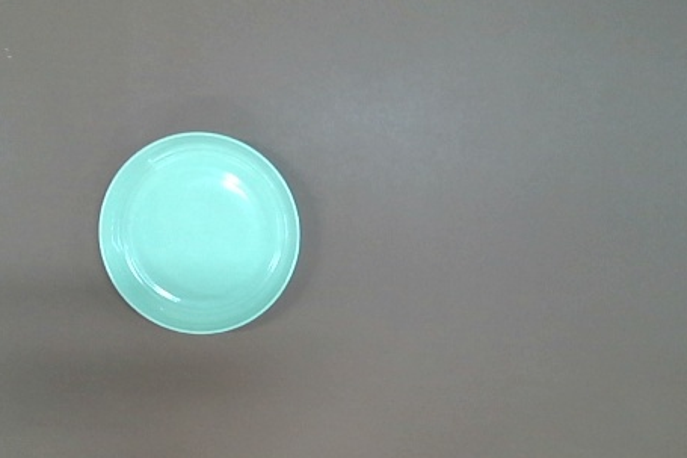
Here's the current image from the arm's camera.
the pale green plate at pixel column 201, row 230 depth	597 mm.
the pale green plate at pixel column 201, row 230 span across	200 mm.
